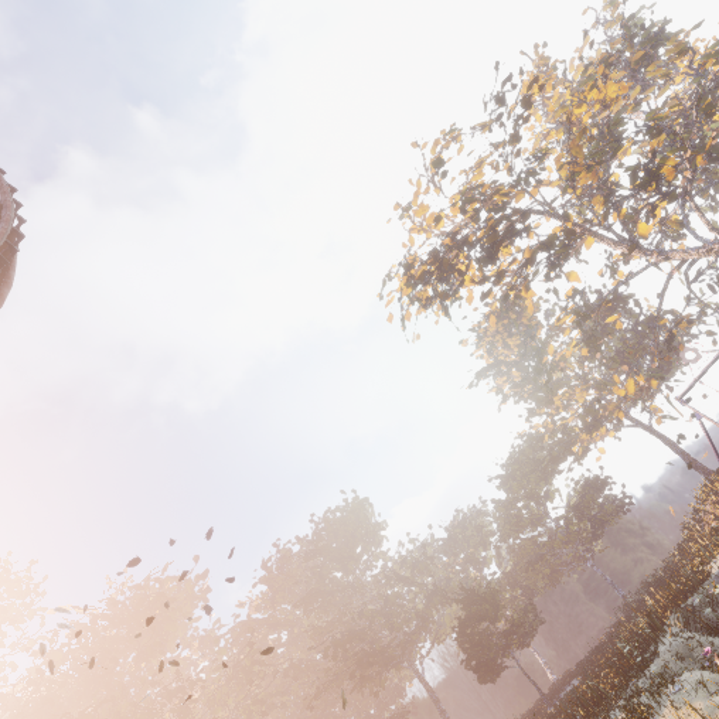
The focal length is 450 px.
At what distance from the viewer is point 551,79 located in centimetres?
4170

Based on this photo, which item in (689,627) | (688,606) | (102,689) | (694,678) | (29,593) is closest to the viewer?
(694,678)

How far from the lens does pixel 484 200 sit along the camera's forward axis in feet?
92.2

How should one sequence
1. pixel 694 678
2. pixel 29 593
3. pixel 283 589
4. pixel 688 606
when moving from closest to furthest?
pixel 694 678 < pixel 688 606 < pixel 29 593 < pixel 283 589

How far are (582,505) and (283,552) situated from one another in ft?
148

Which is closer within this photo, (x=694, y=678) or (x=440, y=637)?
(x=694, y=678)

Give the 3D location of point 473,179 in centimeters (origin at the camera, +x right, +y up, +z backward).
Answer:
(722, 1144, -2791)

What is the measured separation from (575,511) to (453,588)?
585 inches

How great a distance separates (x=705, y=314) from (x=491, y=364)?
24.3 metres

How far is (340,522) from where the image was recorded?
51.8 m

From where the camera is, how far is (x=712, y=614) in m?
19.1

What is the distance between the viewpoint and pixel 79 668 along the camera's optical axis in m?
44.4

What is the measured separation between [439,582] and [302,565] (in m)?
26.6

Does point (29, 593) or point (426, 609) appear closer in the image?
point (426, 609)

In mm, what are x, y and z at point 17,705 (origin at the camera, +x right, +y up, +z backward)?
(-31978, -32273, -44353)

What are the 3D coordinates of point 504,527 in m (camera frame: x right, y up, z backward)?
(17.63, -20.02, -55.64)

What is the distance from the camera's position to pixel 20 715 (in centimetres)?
4104

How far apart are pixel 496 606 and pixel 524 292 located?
23.9 metres

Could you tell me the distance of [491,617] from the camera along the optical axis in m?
35.4

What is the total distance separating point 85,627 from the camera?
1952 inches

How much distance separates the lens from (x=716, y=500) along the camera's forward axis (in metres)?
31.5

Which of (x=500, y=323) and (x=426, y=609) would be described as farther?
(x=500, y=323)

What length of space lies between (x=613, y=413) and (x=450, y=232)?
101 feet
